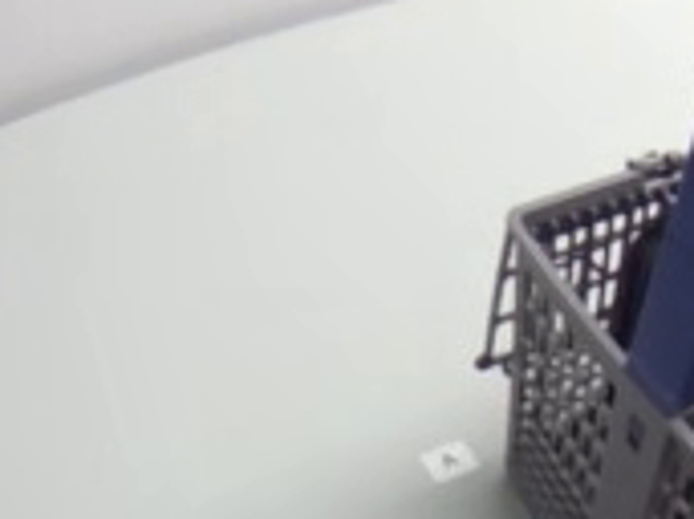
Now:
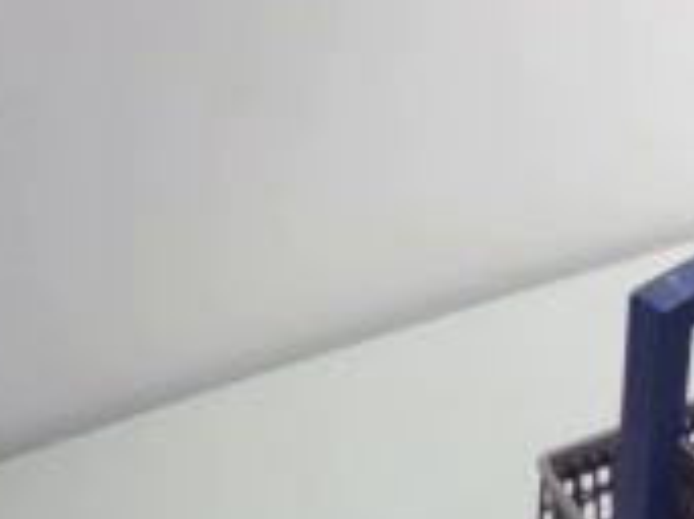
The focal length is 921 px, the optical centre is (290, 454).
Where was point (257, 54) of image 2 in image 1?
out of view
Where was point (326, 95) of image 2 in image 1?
out of view
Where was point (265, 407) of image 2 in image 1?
[119, 128]
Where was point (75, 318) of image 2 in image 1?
out of view
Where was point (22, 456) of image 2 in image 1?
out of view
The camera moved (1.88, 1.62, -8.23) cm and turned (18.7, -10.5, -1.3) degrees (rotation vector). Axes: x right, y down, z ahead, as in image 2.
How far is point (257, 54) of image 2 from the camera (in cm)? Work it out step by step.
In image 1: out of view, so can't triangulate
Depth by eye ≈ 61.0 cm
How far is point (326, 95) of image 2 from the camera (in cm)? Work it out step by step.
In image 1: out of view, so can't triangulate
Depth by eye ≈ 63.6 cm
